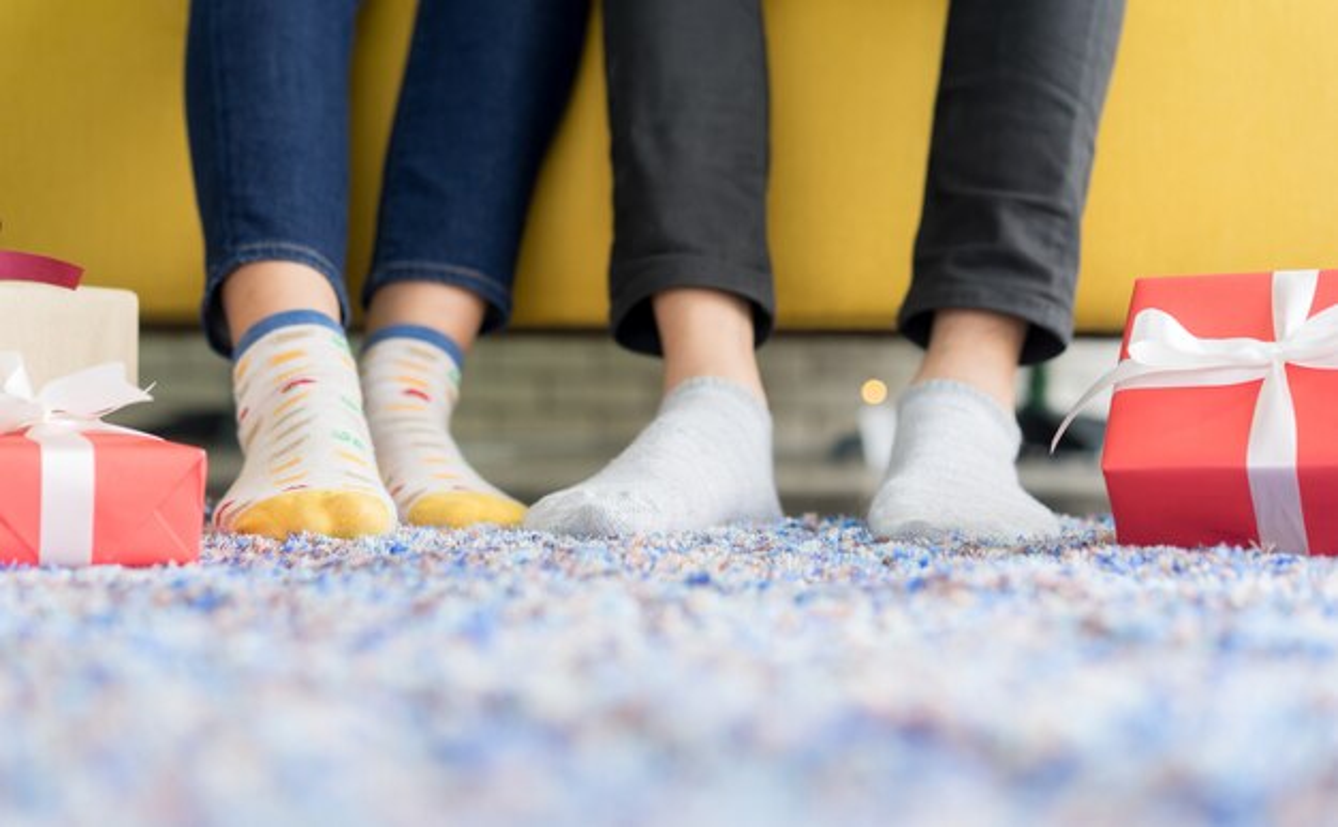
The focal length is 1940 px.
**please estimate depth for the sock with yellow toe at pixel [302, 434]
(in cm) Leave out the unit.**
104.1

